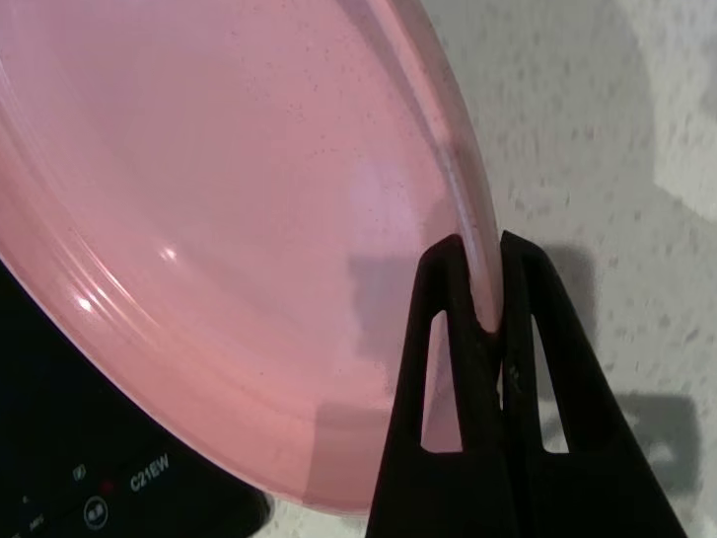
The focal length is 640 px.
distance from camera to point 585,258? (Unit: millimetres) 199
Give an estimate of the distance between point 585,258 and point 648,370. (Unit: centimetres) 4.0
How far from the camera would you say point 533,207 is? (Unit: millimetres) 208
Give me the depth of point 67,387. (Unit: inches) 11.1
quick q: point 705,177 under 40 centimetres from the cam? Yes.
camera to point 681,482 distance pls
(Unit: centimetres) 18.0
